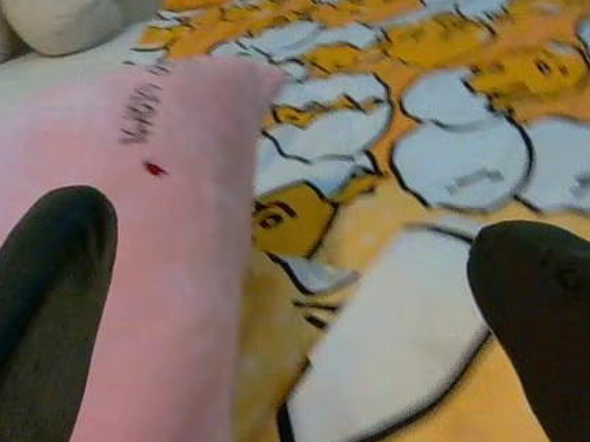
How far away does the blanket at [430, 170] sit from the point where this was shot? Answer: About 45cm from the camera.
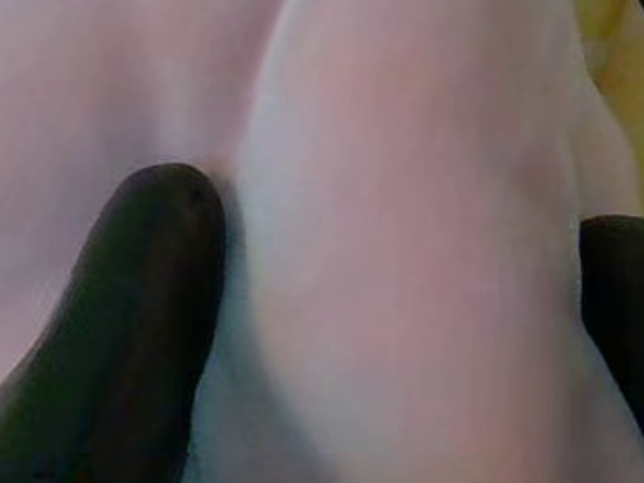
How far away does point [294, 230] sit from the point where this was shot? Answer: About 9cm from the camera.
